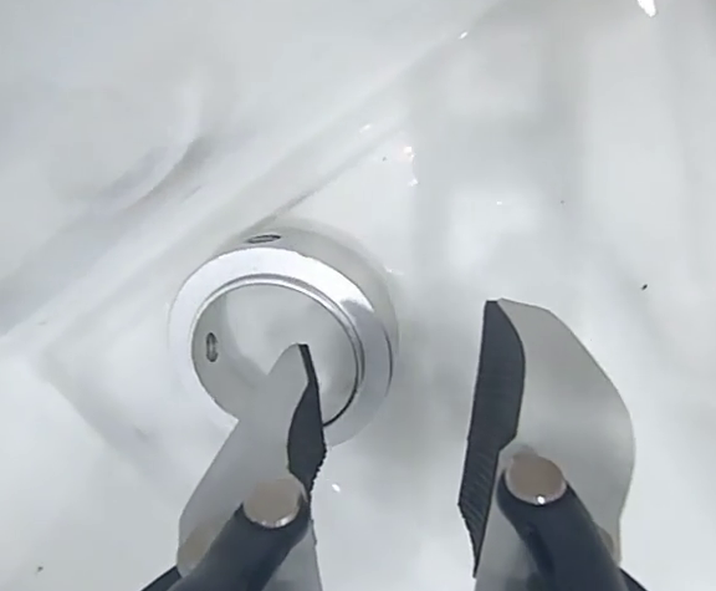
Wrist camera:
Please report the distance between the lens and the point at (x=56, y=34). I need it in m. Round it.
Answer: 0.13
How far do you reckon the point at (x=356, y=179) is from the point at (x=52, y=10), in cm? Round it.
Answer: 7
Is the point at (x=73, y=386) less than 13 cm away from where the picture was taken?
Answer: No
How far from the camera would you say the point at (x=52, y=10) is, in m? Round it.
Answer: 0.13
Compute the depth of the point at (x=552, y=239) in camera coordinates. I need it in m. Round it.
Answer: 0.13
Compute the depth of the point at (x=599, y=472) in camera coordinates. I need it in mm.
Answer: 87
